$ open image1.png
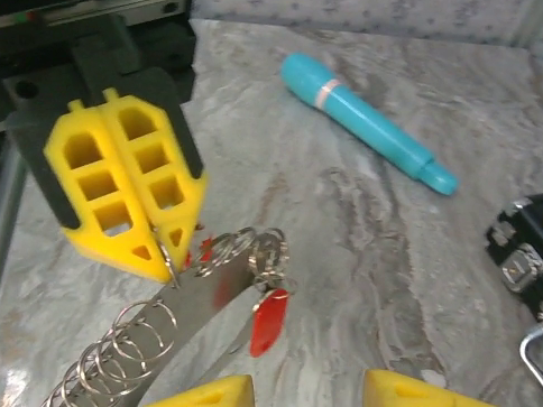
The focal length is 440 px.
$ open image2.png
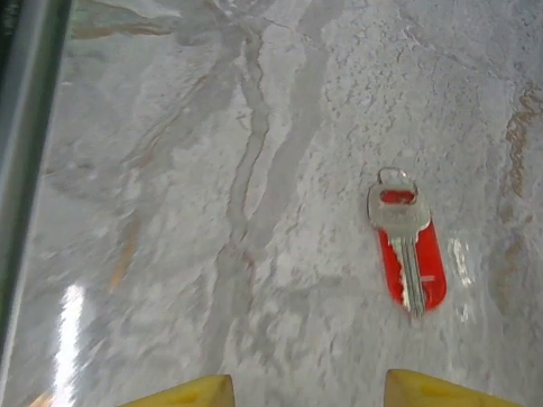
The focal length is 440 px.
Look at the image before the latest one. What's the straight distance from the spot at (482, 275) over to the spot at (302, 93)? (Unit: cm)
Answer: 27.1
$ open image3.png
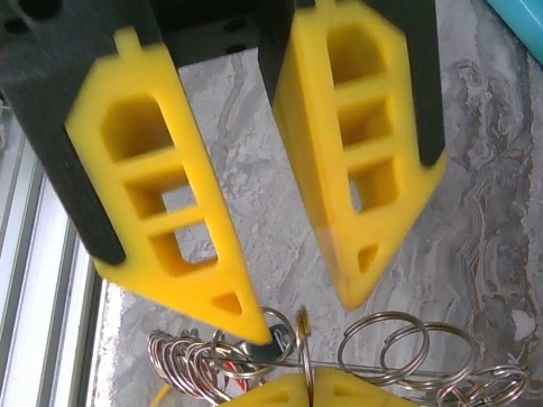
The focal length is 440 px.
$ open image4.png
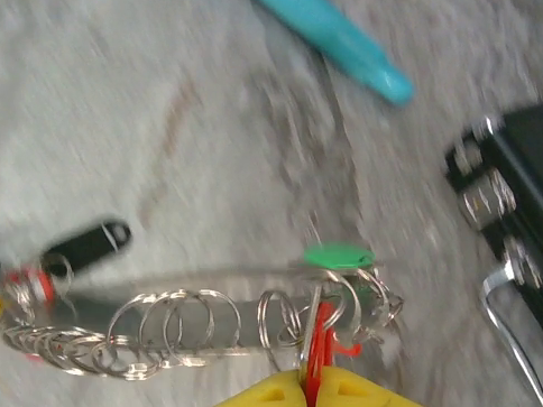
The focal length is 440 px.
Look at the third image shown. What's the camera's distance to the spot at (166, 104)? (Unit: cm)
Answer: 7.7
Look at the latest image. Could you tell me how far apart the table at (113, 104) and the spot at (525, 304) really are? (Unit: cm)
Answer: 32.1
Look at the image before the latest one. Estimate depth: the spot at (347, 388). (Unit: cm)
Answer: 7.9
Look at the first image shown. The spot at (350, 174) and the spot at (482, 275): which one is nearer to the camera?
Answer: spot at (482, 275)
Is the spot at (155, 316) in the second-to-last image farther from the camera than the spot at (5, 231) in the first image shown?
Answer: no
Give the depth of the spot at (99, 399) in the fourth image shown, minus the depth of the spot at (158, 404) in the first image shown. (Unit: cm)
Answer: 13.9
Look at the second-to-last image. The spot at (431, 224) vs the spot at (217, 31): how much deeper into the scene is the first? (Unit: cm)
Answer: 20.6
